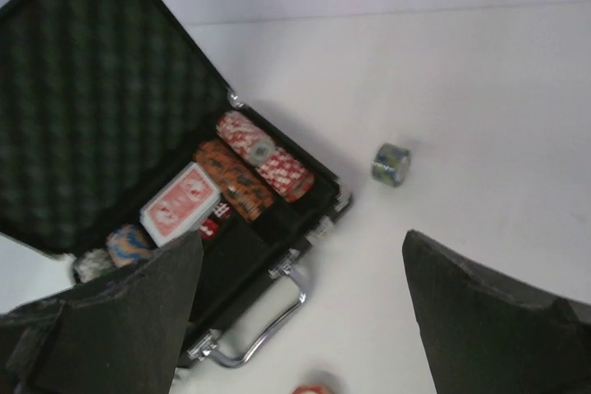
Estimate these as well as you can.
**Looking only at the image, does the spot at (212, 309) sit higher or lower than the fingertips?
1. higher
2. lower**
2

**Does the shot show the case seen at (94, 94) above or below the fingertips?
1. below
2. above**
2

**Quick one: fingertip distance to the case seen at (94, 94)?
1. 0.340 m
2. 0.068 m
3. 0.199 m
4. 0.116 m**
1

